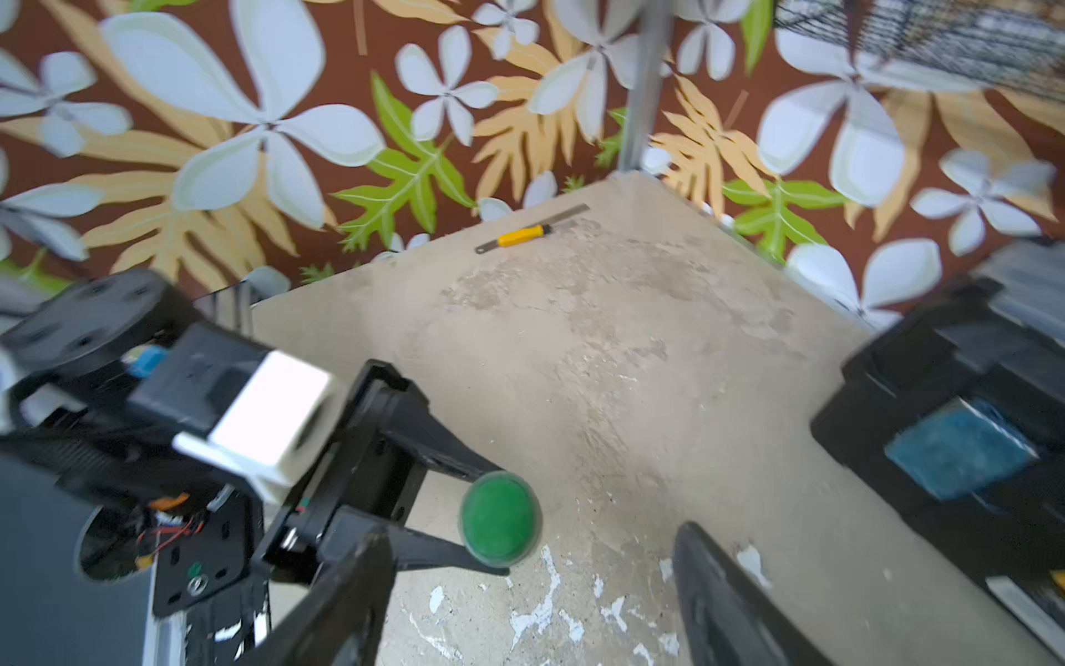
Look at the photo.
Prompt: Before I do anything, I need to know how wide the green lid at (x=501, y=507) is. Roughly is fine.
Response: 33 mm

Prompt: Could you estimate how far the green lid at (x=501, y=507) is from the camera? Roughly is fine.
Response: 152 mm

